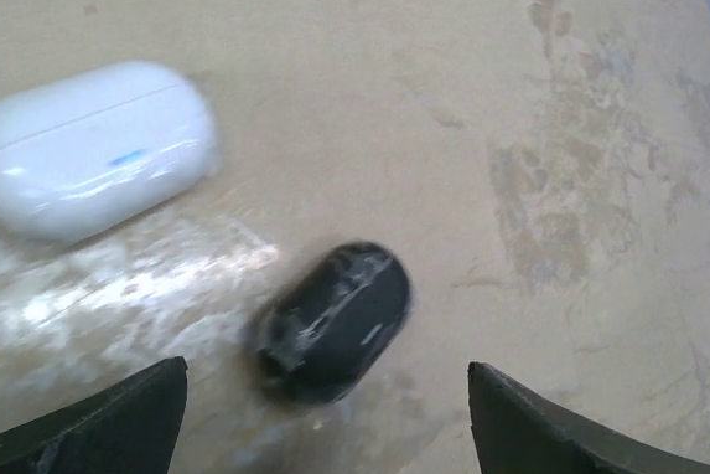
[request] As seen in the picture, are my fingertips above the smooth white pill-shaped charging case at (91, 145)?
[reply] No.
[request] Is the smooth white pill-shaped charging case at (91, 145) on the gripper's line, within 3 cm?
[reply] no
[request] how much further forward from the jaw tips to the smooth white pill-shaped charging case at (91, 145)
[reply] 3.2 cm more.
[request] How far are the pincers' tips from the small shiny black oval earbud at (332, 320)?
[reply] Distance is 1.8 cm.
